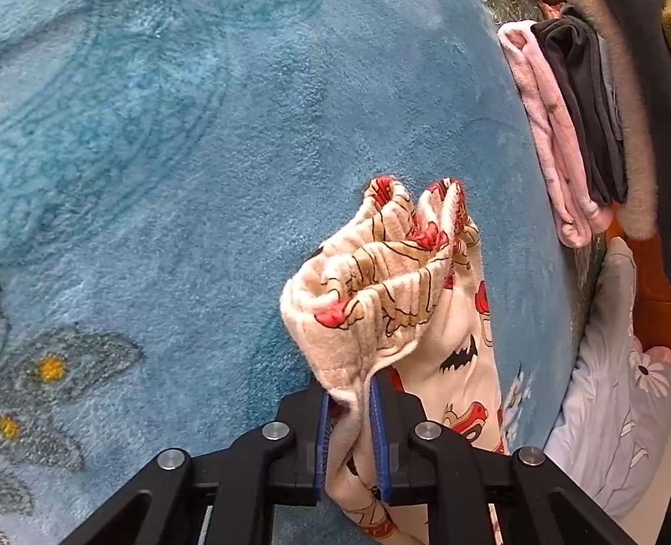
1. Camera-to-blue plush blanket at <143, 134> range? Reply in plain English.
8.6 cm from the camera.
2. Locate the cream fleece garment and estimate the distance from the camera (centimetres).
<393, 284>, 12.0 cm
